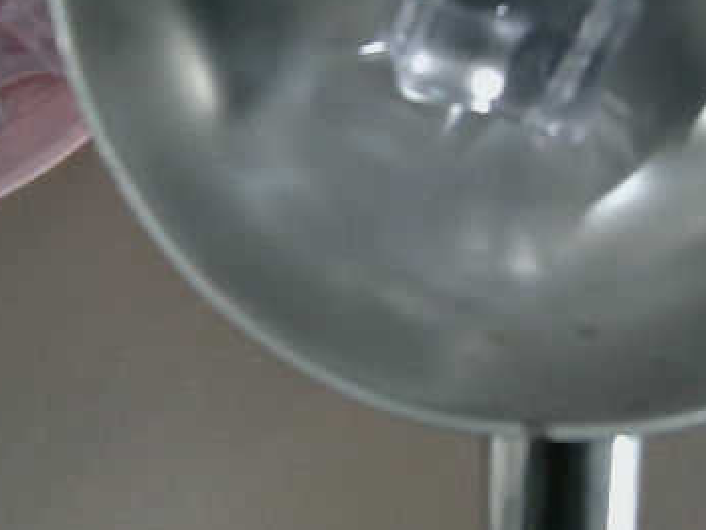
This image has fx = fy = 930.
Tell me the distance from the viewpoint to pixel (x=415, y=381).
108 mm.
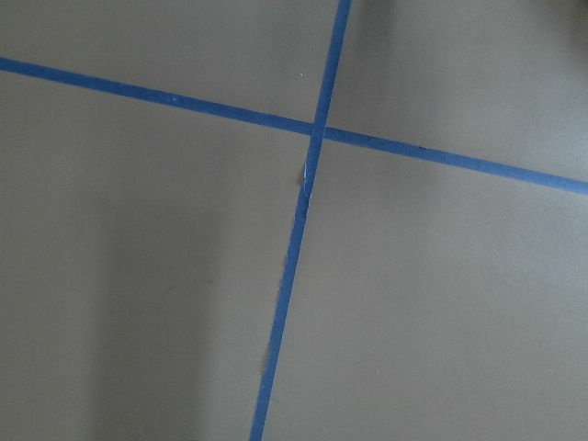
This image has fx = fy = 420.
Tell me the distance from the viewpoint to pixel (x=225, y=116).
345 mm.
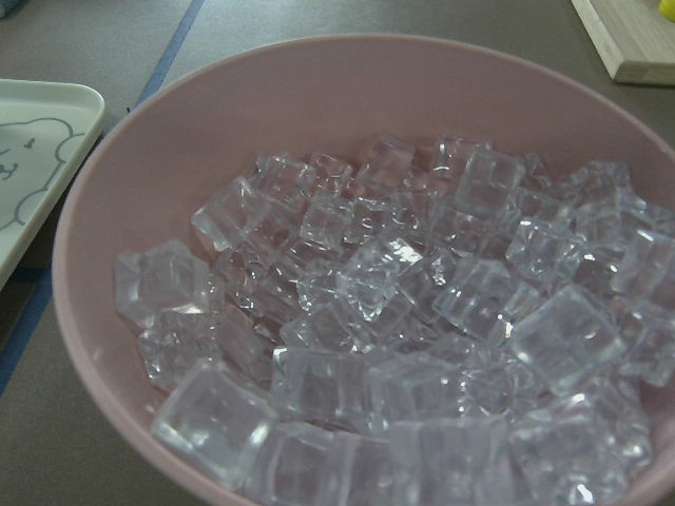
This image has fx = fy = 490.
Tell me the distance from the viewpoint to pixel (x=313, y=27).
411 mm.
